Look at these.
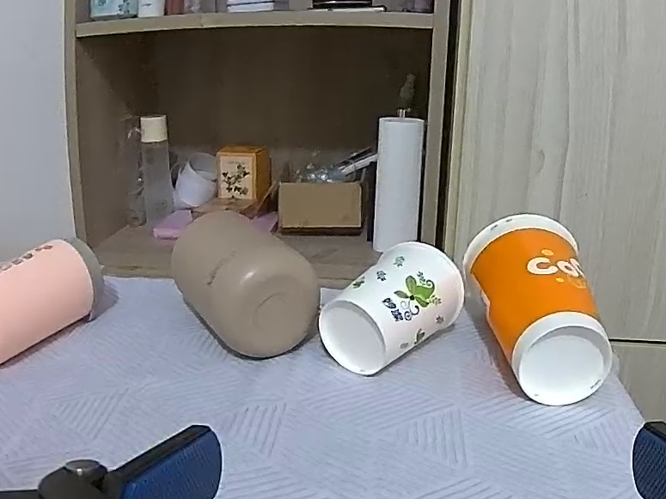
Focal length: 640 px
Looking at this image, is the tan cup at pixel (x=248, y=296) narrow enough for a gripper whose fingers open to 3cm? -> no
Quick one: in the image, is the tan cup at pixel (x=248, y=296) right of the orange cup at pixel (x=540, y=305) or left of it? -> left
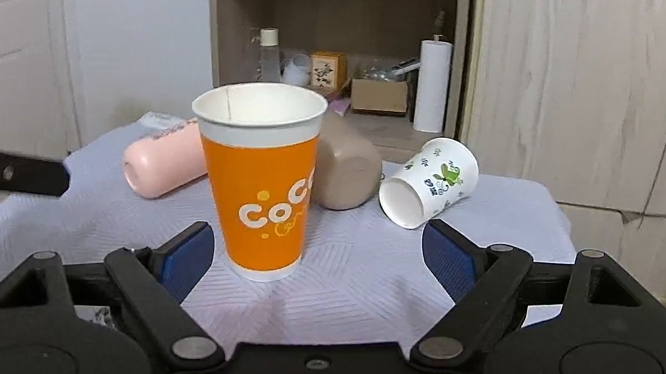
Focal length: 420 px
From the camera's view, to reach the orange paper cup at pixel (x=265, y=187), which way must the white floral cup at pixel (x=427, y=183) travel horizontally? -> left
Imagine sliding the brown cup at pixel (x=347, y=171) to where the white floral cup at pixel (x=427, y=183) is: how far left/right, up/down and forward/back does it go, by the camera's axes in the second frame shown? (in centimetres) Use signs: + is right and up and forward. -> 6.9, -1.0, -2.0
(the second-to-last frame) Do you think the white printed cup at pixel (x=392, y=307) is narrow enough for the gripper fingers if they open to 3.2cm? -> no
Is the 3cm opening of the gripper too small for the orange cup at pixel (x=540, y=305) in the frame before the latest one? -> yes
